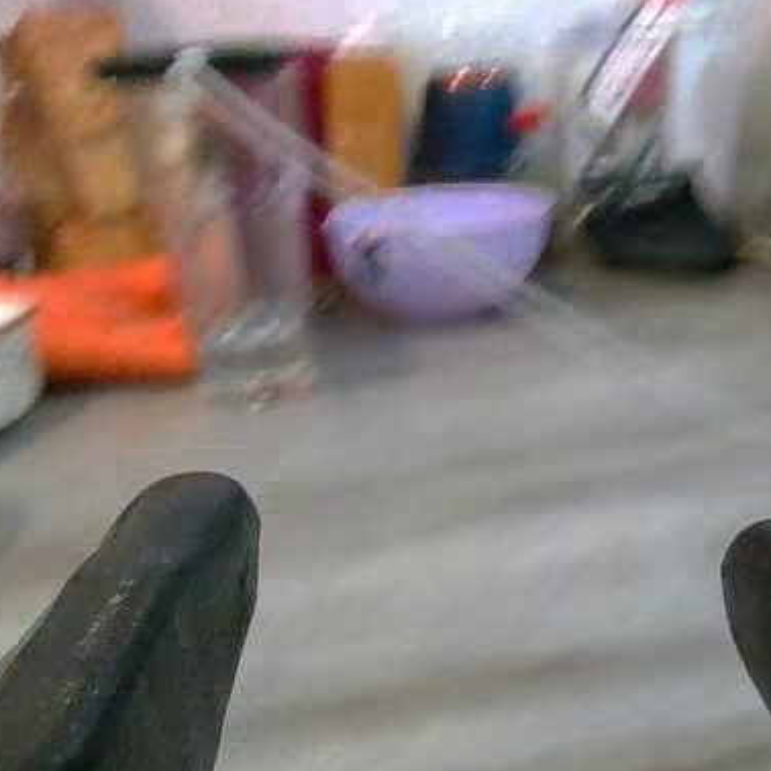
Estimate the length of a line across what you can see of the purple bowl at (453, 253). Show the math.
Physical span: about 13.3 cm
Edge pixels: (331, 253), (541, 253)
Span in the image = 541 - 331 = 210 px
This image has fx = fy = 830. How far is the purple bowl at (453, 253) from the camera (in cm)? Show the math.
Distance from the camera = focal length * physical span / span in the image = 830 * 13.3 / 210 = 52.6 cm
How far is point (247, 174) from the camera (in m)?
0.38
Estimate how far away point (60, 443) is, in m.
0.41
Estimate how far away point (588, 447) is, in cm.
36.5
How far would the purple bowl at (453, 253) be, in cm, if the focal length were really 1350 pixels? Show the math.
Distance from the camera = focal length * physical span / span in the image = 1350 * 13.3 / 210 = 85.5 cm
